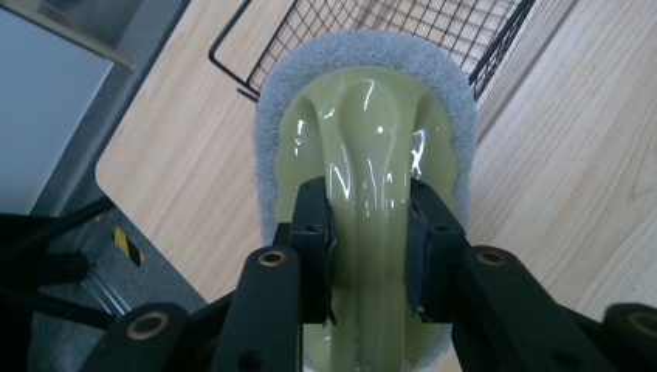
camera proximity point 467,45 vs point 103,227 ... point 467,45
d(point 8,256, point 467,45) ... 133.2 cm
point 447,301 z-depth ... 7.9 cm
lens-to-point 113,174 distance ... 41.3 cm
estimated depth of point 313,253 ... 7.6 cm
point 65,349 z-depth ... 122.1 cm
